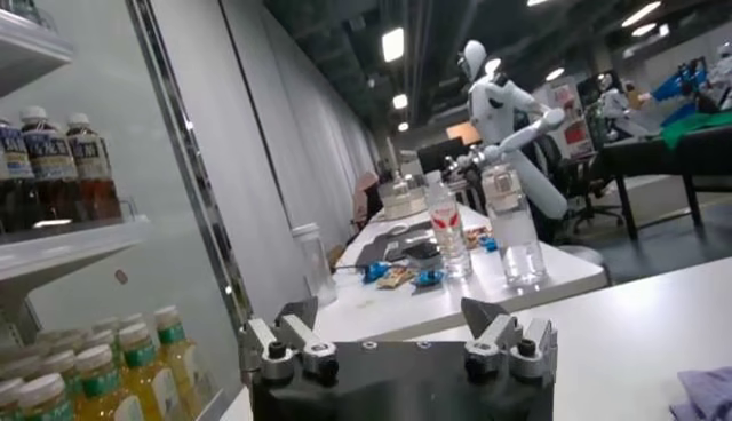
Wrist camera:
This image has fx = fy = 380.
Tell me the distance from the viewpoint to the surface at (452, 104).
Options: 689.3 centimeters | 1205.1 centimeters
689.3 centimeters
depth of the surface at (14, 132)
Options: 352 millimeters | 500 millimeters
500 millimeters
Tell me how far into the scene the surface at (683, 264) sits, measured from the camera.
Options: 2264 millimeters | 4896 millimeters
2264 millimeters
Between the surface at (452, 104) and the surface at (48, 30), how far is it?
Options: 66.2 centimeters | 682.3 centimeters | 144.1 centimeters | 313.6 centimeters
682.3 centimeters
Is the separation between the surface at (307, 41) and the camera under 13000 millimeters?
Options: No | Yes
Yes
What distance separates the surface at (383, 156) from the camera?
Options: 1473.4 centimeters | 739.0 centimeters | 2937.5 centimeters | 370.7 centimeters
739.0 centimeters
